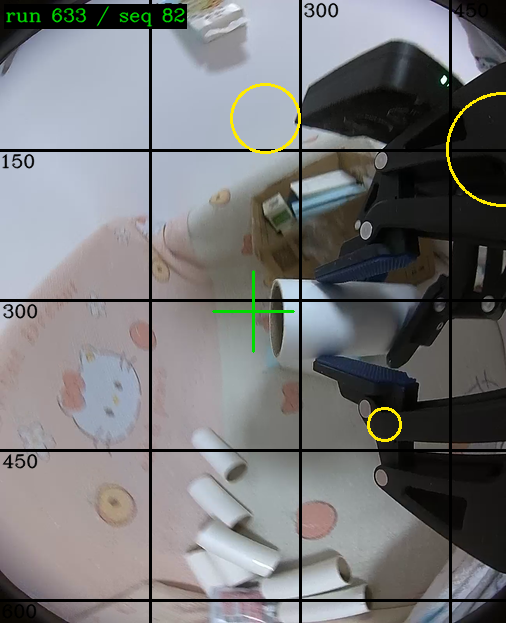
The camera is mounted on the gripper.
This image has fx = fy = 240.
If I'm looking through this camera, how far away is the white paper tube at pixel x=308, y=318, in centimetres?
~11.5 centimetres

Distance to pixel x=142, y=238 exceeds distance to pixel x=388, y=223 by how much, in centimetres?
~52.1 centimetres

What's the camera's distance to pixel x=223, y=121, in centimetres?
~49.0 centimetres

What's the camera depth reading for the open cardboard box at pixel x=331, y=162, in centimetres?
~44.4 centimetres

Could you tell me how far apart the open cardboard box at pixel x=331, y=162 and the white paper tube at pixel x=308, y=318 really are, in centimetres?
~49.8 centimetres

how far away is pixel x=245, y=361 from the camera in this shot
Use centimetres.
~46.6 centimetres

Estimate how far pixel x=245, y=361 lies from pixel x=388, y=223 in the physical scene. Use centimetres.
~42.3 centimetres

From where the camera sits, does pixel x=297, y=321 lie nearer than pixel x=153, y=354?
yep

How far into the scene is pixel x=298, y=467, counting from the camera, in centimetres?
~27.5 centimetres

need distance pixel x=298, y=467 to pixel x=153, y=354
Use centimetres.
~35.3 centimetres

